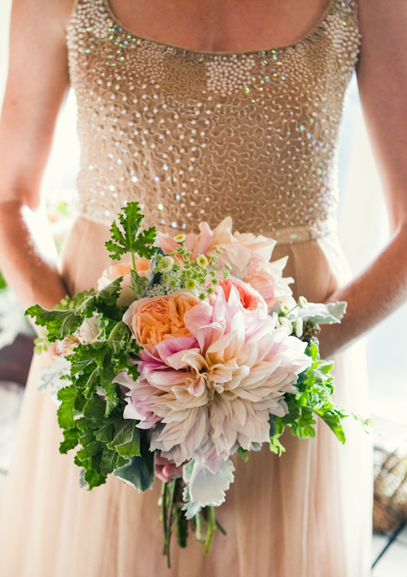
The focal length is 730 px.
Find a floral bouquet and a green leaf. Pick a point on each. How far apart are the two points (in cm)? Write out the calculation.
Floral bouquet: pixel (185, 366), depth: about 74.9 cm
Green leaf: pixel (76, 315), depth: about 76.7 cm
Difference in the image plane: about 12.7 cm
Depth difference = 76.7 - 74.9 = 1.8 cm
Total distance = sqrt(difference in the image plane^2 + depth difference^2) = sqrt(12.7^2 + 1.8^2) = 12.8 cm
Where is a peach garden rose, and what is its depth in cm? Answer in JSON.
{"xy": [159, 317], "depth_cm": 74.6}
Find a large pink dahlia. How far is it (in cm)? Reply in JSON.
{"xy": [216, 382], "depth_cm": 74.1}
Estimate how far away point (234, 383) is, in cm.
74.0
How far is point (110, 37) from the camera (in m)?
1.095
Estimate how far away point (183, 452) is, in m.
0.749
